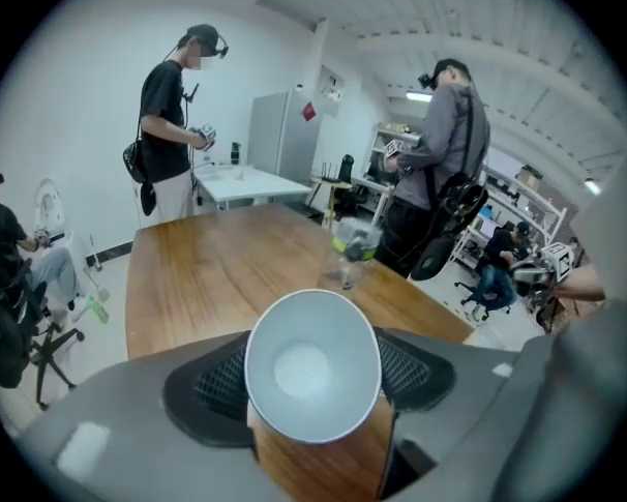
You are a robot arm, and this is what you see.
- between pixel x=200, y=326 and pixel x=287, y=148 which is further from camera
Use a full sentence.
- Between pixel x=200, y=326 and pixel x=287, y=148, the object deeper in the scene is pixel x=287, y=148.
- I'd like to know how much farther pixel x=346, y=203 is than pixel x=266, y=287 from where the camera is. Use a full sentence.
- Pixel x=346, y=203 is more remote from the camera than pixel x=266, y=287 by 8.7 ft.
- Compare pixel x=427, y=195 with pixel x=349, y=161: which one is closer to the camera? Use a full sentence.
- From the camera's viewpoint, the closer of pixel x=427, y=195 and pixel x=349, y=161 is pixel x=427, y=195.
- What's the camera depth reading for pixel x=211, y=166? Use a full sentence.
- Seen from the camera, pixel x=211, y=166 lies at a depth of 4.1 ft.
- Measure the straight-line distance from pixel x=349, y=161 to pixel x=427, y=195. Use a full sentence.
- The real-world distance between pixel x=349, y=161 and pixel x=427, y=195 is approximately 7.6 ft.
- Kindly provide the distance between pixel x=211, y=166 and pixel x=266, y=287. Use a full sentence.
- distance from pixel x=211, y=166 to pixel x=266, y=287 is roughly 5.2 ft
